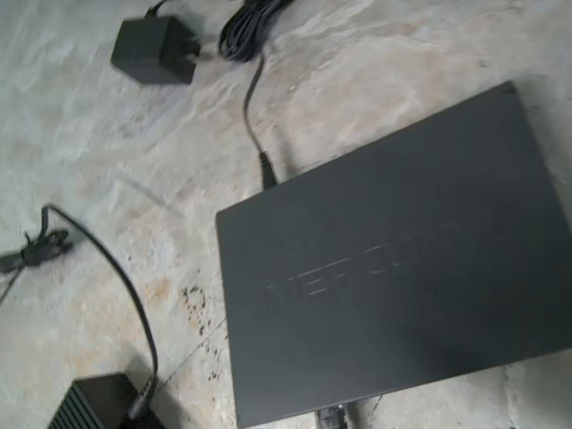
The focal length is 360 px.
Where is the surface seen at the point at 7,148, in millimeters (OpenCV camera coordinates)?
(-236, -52, 410)

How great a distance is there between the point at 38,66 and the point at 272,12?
0.868ft

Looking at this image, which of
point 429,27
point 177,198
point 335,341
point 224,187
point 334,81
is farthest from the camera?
point 177,198

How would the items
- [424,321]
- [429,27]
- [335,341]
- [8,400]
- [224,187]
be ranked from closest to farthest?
[424,321]
[335,341]
[429,27]
[224,187]
[8,400]

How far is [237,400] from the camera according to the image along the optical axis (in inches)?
6.92

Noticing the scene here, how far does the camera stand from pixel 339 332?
0.154 metres

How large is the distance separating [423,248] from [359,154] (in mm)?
55

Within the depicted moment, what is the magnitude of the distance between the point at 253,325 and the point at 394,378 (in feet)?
0.241

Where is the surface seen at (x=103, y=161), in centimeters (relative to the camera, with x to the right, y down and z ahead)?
(-13.0, -3.5, 32.7)

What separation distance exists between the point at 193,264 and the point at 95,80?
0.196m

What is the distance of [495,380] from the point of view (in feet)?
0.435

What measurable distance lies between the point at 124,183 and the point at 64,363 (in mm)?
122

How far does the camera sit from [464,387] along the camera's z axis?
13.9 centimetres

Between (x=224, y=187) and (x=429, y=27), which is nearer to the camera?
(x=429, y=27)

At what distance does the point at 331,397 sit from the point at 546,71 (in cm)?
17.3

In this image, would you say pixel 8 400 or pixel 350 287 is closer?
pixel 350 287

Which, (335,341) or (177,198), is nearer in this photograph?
(335,341)

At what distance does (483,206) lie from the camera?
0.430ft

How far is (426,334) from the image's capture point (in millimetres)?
132

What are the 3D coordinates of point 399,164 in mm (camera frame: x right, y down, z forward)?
(52, -21, 158)

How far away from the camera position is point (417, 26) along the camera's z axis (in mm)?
198

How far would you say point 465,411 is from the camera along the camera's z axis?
0.137 metres

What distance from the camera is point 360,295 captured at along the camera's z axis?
0.153 metres
